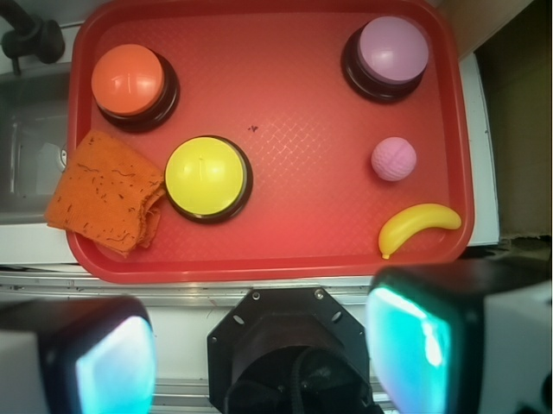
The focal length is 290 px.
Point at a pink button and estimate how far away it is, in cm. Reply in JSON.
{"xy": [390, 51], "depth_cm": 27.0}
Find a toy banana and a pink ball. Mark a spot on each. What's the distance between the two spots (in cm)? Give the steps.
Toy banana: at (419, 226), depth ≈ 28.0 cm
Pink ball: at (392, 159), depth ≈ 26.1 cm
Gap in the image plane ≈ 7.3 cm
Depth gap = 28.0 - 26.1 = 1.9 cm
Distance = sqrt(gap in the image plane^2 + depth gap^2) = sqrt(7.3^2 + 1.9^2) = 7.5 cm
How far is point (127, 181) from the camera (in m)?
0.263
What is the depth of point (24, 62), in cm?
30.1
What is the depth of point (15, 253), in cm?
29.1
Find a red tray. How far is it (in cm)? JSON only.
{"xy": [295, 250], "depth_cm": 29.7}
